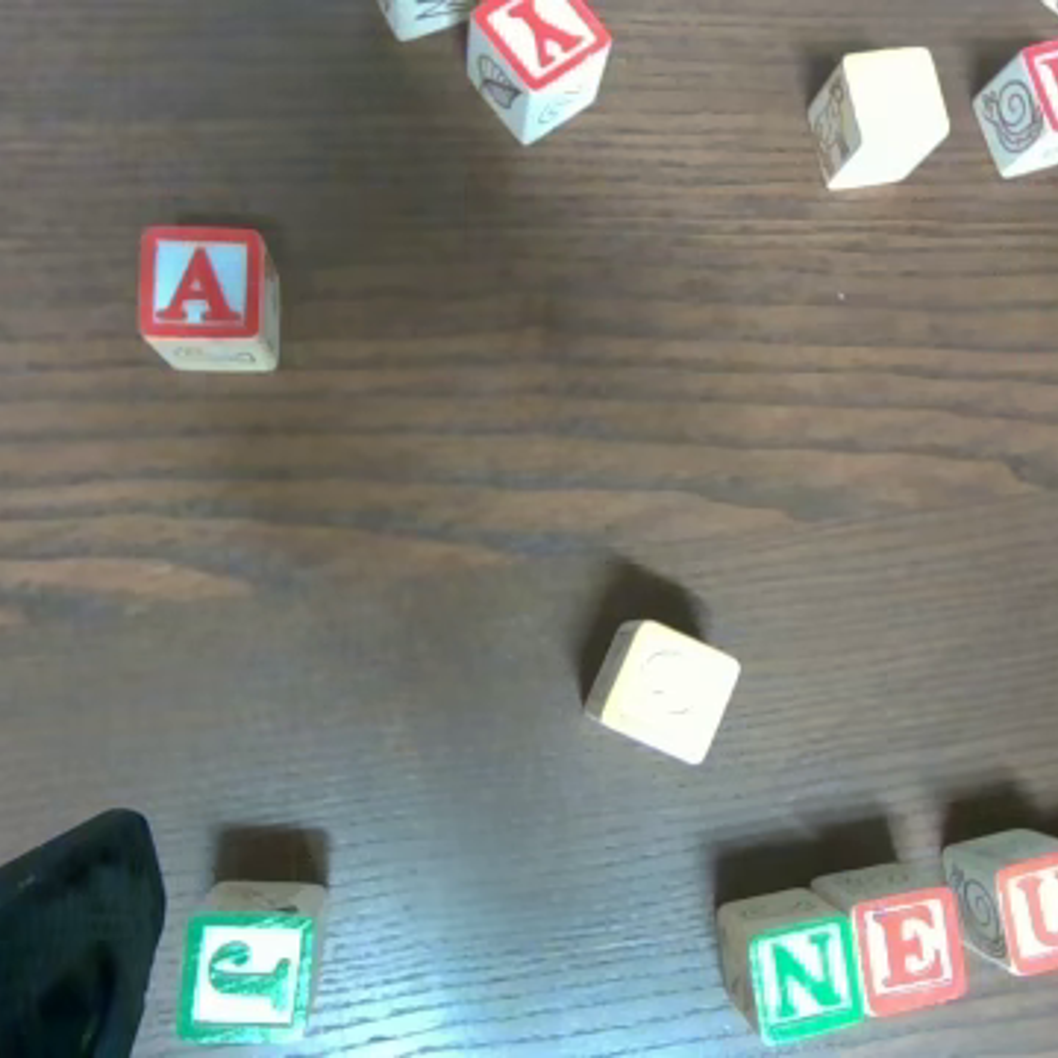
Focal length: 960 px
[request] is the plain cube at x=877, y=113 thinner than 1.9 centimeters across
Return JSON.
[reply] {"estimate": false}
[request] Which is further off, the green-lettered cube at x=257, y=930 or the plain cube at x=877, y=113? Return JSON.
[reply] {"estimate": "plain cube"}
